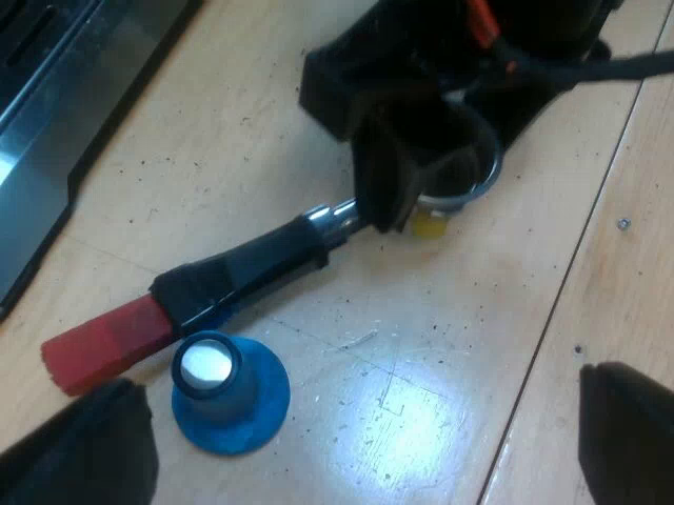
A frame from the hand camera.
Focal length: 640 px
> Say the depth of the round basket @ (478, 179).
About 279 mm from the camera.
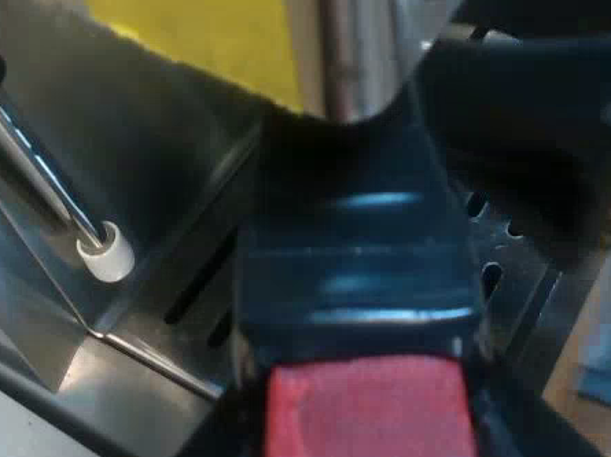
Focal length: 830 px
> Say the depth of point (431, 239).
About 88 mm from the camera.
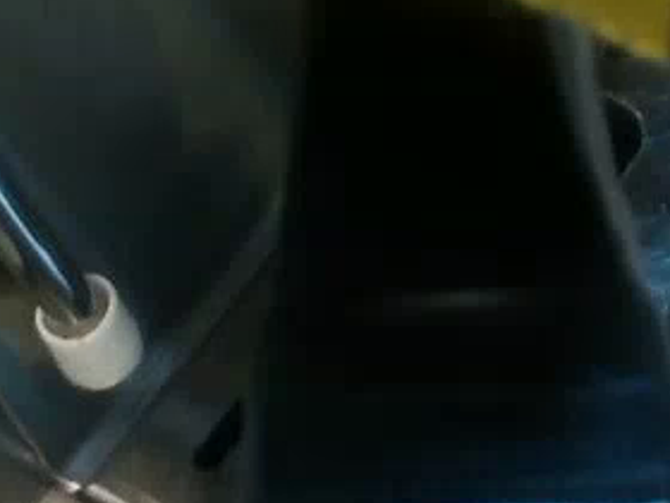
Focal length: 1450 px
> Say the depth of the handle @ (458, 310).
About 89 mm from the camera.
